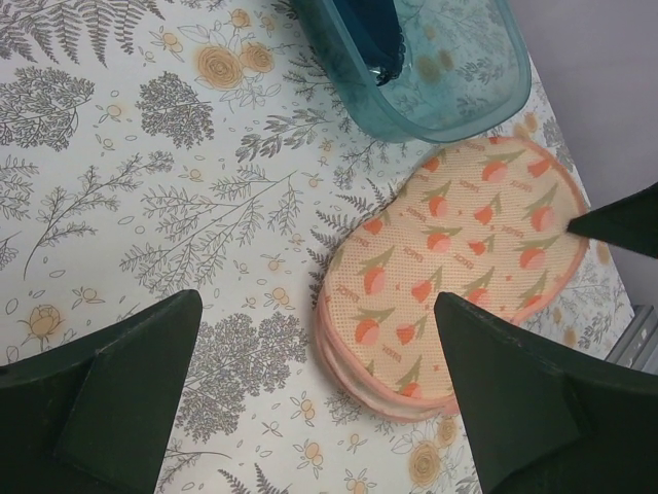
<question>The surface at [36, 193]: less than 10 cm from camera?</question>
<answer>nope</answer>
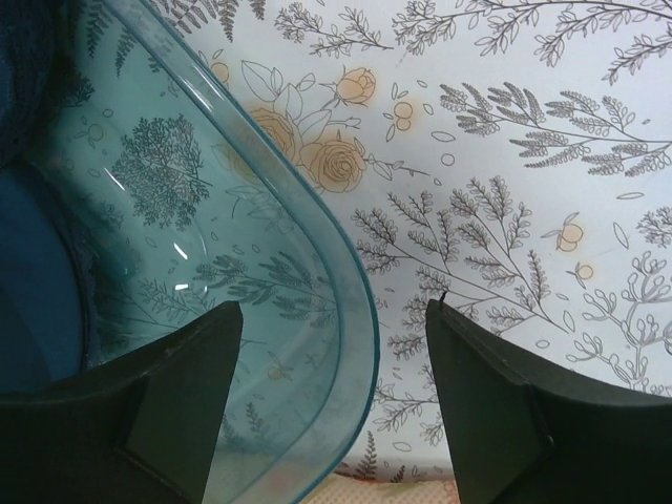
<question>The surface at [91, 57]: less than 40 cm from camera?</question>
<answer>yep</answer>
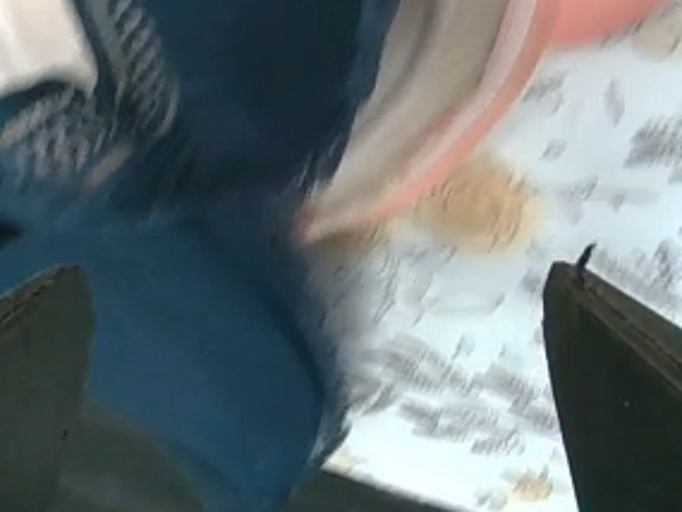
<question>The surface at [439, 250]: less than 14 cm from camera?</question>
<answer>nope</answer>
